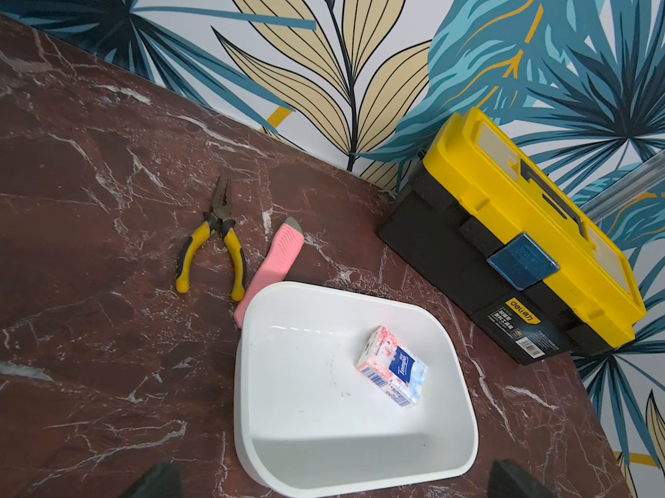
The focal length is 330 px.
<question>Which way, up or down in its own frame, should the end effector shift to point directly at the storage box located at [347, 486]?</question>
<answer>down</answer>
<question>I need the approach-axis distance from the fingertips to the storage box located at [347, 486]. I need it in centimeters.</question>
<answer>9.1</answer>
